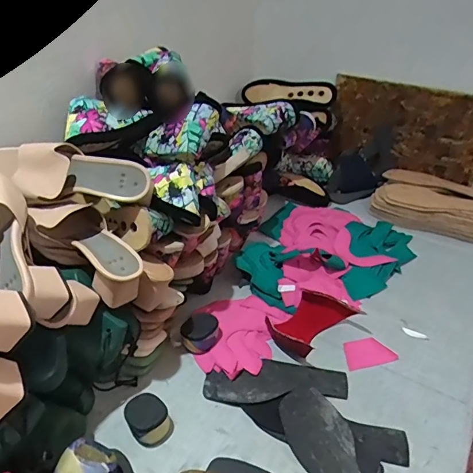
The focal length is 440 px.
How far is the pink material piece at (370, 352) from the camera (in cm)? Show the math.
Endpoints: (347, 366), (398, 355)
True size: about 8.2 cm
Size in pixels = sqrt((398 - 347)^2 + (366 - 355)^2) = 52 px
Distance from the camera = focal length * true size / size in pixels = 440 * 8.2 / 52 = 69.4 cm
